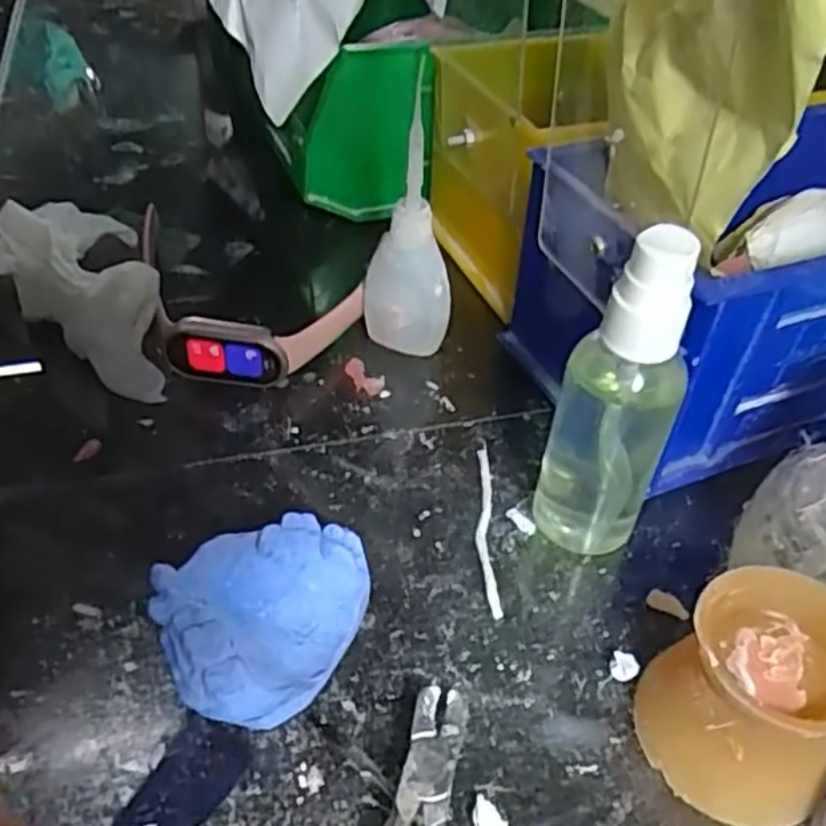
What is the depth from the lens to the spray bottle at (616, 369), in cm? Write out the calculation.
Opposite edges: (676, 225), (568, 551)
Physical span across the view ≈ 10.2 cm
Apparent span = sqrt((676 - 568)^2 + (551 - 225)^2) = 343 px
Focal length ≈ 810 px
Distance = focal length * physical span / apparent span = 810 * 10.2 / 343 = 24.1 cm
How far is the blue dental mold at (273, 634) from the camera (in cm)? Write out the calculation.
Opposite edges: (147, 605), (368, 605)
Physical span across the view ≈ 6.3 cm
Apparent span = 368 - 147 = 221 px
Distance = focal length * physical span / apparent span = 810 * 6.3 / 221 = 23.1 cm
